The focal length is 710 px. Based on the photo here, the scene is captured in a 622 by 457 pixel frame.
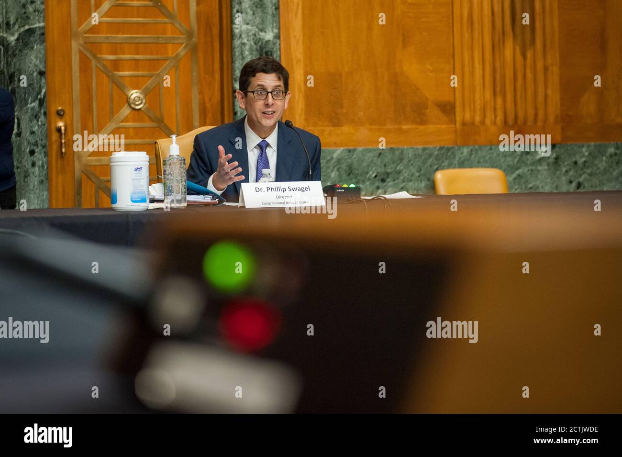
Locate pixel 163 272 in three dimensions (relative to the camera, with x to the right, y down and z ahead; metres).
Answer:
(-0.36, 0.11, 1.71)

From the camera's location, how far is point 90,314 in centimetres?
168

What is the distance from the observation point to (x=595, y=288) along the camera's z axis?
186 centimetres

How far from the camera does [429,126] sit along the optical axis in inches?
190

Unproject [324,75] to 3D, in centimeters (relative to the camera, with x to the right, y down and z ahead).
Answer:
(9, -101, 469)

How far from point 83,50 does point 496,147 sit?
2.84 m

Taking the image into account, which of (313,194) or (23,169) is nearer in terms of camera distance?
(313,194)

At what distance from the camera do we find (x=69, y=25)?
15.0ft

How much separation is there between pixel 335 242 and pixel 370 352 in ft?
0.96

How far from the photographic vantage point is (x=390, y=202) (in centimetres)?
186

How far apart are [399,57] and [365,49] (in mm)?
241

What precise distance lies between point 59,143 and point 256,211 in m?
3.26

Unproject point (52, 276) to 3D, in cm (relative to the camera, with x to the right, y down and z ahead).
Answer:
(-61, 11, 168)

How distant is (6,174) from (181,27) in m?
1.64

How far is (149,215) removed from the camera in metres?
1.73

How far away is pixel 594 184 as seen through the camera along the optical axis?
16.3ft

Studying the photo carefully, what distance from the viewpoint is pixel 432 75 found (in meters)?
4.82

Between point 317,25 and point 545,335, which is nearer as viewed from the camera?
point 545,335

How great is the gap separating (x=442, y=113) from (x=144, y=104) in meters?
2.02

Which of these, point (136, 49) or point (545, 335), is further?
point (136, 49)

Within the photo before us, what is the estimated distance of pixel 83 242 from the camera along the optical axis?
5.57ft
